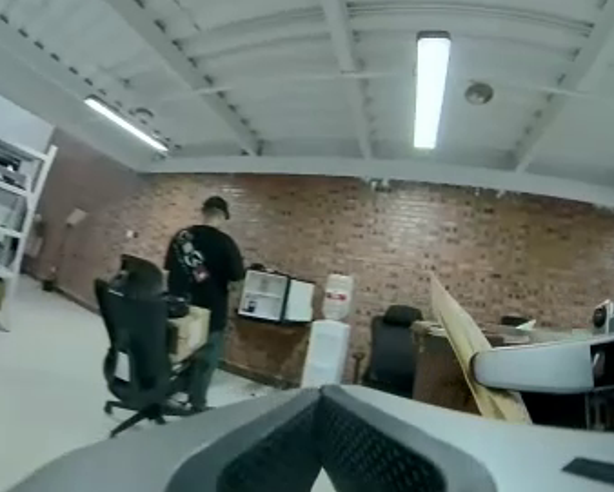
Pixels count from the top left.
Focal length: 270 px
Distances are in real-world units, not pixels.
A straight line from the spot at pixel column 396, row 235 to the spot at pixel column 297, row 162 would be 207 centimeters long.
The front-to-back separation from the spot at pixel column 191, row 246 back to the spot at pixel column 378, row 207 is 147 centimeters.
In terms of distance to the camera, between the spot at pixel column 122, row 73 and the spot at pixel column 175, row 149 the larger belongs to the spot at pixel column 175, row 149.
